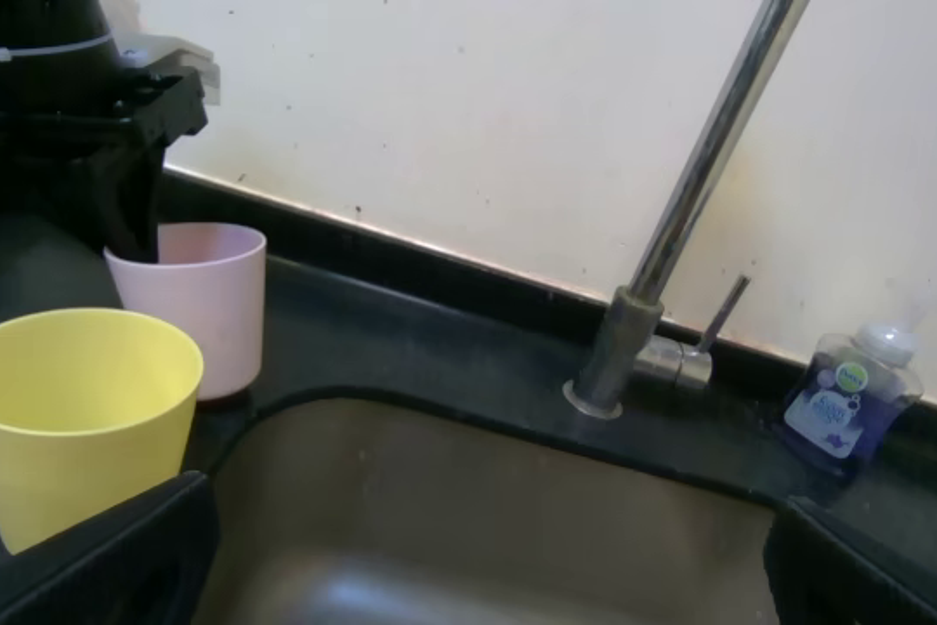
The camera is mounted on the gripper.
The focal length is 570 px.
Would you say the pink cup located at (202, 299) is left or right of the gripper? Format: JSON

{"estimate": "left"}

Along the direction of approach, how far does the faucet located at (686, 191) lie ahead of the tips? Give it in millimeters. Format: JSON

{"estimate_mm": 278}

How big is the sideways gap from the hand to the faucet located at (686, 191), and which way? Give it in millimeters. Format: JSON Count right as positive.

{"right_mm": 114}

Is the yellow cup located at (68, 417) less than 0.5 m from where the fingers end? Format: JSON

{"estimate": true}

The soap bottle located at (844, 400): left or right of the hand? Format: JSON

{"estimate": "right"}

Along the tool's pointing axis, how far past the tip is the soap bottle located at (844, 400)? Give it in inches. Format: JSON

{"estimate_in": 11}

